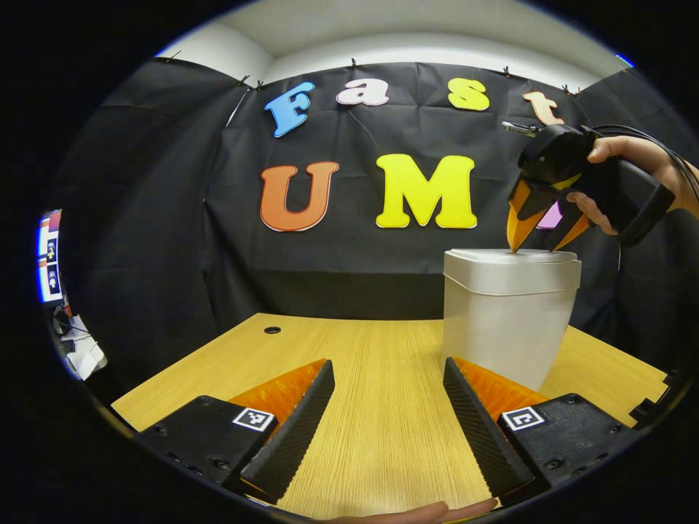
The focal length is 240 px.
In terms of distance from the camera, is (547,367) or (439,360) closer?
(547,367)

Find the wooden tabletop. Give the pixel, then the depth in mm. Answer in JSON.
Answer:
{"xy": [374, 408], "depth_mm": 294}

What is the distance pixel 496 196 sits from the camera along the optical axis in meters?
0.639

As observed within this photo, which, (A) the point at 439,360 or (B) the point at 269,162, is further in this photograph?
(B) the point at 269,162

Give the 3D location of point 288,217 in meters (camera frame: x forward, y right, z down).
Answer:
(0.765, -0.211, -0.171)

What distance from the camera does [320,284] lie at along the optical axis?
761 mm

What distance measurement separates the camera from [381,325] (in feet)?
2.222

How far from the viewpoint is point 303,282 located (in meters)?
0.767

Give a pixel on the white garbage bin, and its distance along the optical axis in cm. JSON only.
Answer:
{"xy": [509, 321], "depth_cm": 22.7}

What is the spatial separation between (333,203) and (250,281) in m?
0.423

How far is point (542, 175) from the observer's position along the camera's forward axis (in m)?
0.162

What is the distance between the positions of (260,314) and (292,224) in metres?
0.377

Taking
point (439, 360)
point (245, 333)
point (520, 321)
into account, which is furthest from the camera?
point (245, 333)

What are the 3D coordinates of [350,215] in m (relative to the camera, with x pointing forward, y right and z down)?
(0.744, 0.000, -0.173)

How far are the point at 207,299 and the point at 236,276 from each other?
0.166 metres

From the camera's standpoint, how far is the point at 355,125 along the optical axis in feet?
2.388

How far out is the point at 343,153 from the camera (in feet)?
2.450

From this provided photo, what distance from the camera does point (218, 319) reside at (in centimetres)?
77.7

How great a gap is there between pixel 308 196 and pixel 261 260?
29.2 cm
